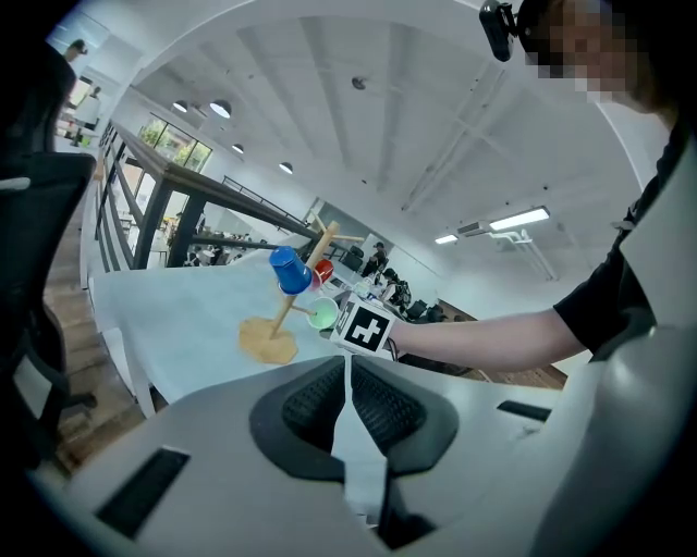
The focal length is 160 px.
Not the length, the width: how wide is the blue cup at <291, 271>? about 5.1 centimeters
Whats the length of the blue cup at <291, 271> about 9.2 centimeters
camera to the blue cup at <291, 271> distance pls about 28.0 centimeters
